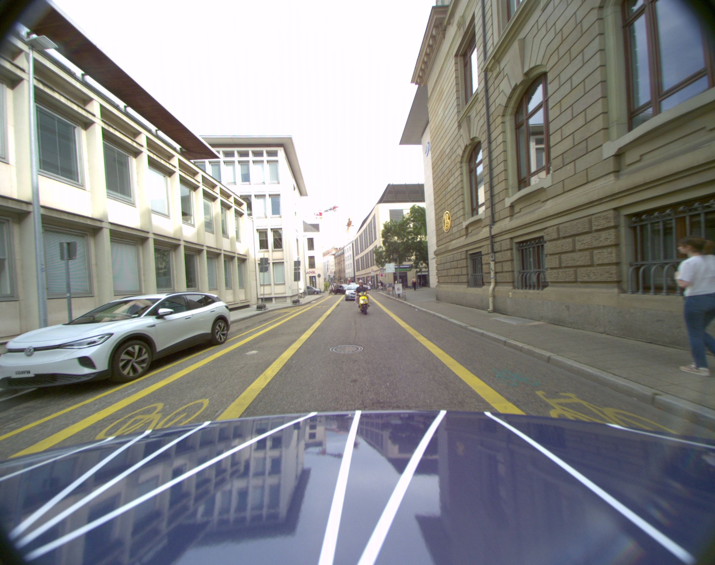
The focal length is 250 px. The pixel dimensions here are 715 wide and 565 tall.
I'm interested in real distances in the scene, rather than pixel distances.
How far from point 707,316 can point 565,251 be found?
377cm

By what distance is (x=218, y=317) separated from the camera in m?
7.42

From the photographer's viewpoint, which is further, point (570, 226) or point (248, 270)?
point (248, 270)

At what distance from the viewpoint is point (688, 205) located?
164 inches

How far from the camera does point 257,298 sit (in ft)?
76.9

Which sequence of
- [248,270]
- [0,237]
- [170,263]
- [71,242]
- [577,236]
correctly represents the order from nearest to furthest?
[577,236]
[0,237]
[71,242]
[170,263]
[248,270]

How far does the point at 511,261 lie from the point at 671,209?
14.4 feet

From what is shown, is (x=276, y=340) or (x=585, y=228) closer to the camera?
(x=585, y=228)

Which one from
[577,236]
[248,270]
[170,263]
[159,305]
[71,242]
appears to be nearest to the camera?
[159,305]

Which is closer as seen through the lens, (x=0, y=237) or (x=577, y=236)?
(x=577, y=236)

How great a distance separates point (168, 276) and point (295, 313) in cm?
693

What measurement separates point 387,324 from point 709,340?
760 centimetres

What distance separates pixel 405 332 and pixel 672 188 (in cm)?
633

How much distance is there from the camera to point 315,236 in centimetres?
5109

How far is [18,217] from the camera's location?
6.84 m

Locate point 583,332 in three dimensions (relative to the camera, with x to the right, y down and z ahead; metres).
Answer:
(5.36, 1.11, 5.99)

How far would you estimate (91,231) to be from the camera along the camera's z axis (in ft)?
28.6

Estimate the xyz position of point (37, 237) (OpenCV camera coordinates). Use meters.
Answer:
(-8.78, -1.30, 6.86)

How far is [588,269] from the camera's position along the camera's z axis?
589cm

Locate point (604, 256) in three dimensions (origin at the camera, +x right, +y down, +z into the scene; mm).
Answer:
(5373, -627, 5487)

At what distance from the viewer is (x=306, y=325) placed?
10.7 metres

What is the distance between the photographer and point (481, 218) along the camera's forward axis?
35.0ft

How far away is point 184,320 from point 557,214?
984 centimetres
